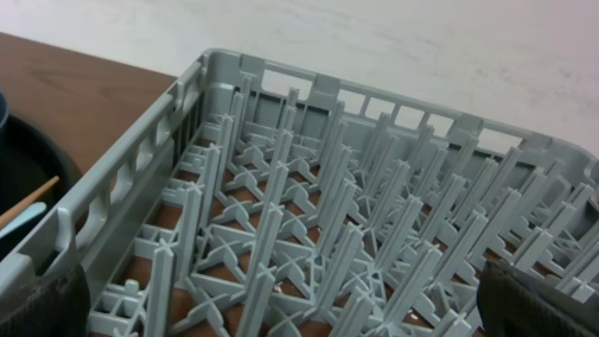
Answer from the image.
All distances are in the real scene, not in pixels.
As the crow flies, the spot at pixel column 476, row 39 to the spot at pixel column 591, row 58 is 164 millimetres.
Going straight from the spot at pixel column 209, row 283 to the spot at pixel column 215, row 165 covers 93 millimetres.
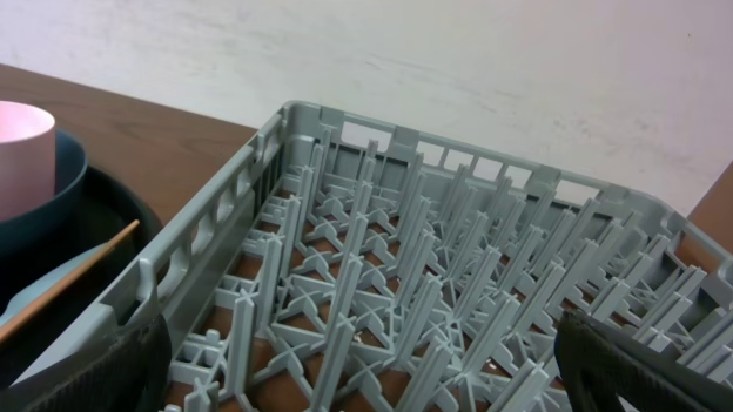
As the crow flies, the spot at pixel column 329, row 120 to the spot at pixel column 324, row 305 is 222 millimetres.
Going straight from the spot at pixel column 517, row 315 to the spot at pixel column 488, row 238 covers 139 millimetres.
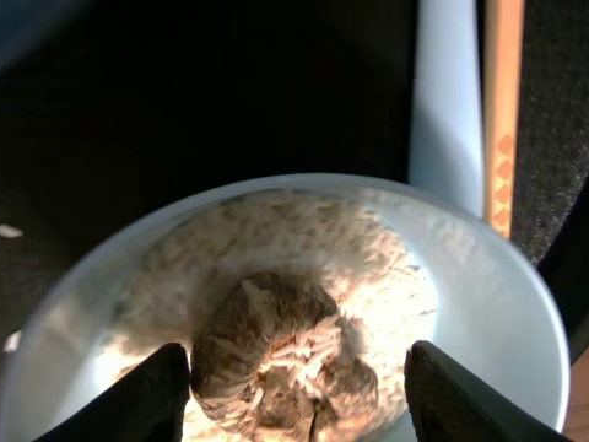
As the crow flies, the spot at pixel column 551, row 366 to the spot at pixel column 368, row 333 is 49 millimetres.
Going straight from the spot at pixel column 60, row 373 to the spot at pixel column 400, row 362 covers 96 millimetres.
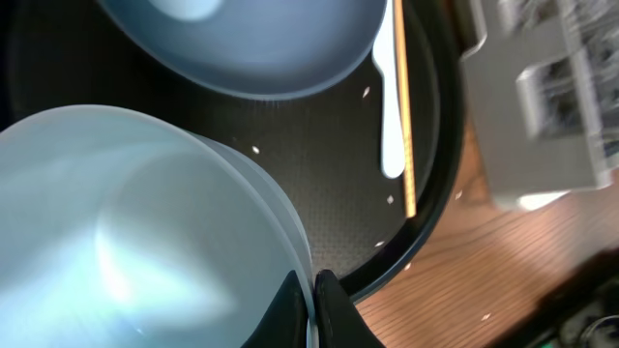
As the crow flies, the spot at pixel column 360, row 259 to the spot at pixel column 134, row 94 is 212 millimetres.
Going straight from the spot at pixel column 577, row 318 to the spot at pixel column 316, row 265 covers 318 millimetres.
